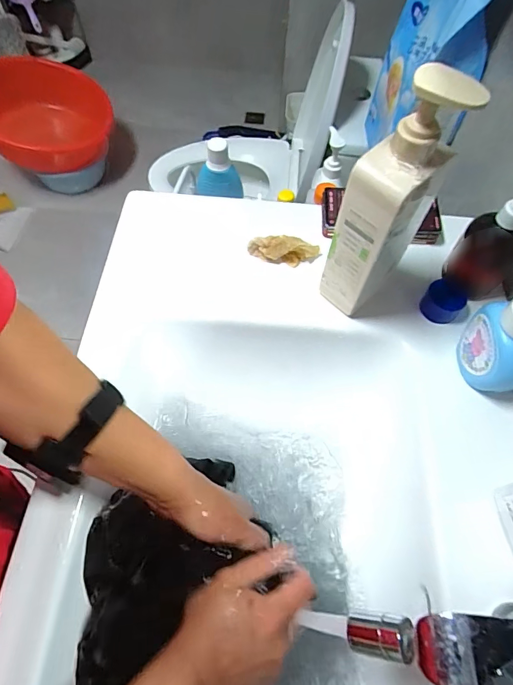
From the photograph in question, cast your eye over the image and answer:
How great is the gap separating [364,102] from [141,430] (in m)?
0.955

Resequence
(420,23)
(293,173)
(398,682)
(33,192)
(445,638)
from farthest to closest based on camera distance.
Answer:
(33,192)
(293,173)
(420,23)
(398,682)
(445,638)

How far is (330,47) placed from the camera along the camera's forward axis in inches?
37.92

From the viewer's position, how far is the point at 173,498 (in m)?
0.356

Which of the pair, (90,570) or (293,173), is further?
(293,173)

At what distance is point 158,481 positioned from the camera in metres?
0.349

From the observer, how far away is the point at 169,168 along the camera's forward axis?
4.177 feet

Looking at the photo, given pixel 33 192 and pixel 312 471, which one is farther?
pixel 33 192

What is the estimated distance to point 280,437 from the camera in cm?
53.4

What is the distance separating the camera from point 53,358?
29.5cm

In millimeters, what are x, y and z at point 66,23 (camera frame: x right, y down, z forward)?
(-939, -1570, 2011)

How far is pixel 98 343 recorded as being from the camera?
50.1 cm

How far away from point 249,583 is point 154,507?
10.6 centimetres

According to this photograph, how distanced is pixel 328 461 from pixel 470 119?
601mm

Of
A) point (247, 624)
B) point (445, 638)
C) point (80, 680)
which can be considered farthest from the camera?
point (80, 680)

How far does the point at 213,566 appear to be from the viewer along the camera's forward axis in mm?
352

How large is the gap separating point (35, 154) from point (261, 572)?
1680mm

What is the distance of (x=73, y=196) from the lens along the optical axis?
66.18 inches

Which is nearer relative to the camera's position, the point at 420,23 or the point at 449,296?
the point at 449,296

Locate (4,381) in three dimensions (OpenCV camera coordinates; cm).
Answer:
(-17.2, 2.6, 27.8)

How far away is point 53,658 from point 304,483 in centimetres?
30.2

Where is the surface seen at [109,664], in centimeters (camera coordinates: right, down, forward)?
(-12.6, 27.6, 34.9)

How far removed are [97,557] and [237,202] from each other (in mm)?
465
